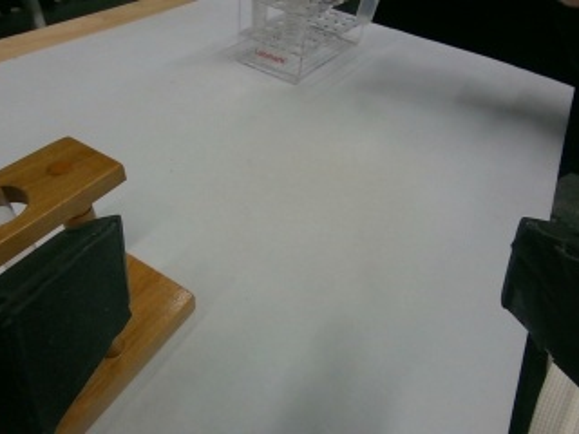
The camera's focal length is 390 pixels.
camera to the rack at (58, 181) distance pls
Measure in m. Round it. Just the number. 0.15
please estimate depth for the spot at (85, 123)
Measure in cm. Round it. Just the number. 32
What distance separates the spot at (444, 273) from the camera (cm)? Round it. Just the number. 25
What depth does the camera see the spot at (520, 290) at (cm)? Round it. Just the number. 8
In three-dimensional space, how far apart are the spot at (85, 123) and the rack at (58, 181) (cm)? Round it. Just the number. 20
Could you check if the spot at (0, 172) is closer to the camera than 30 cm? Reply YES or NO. YES
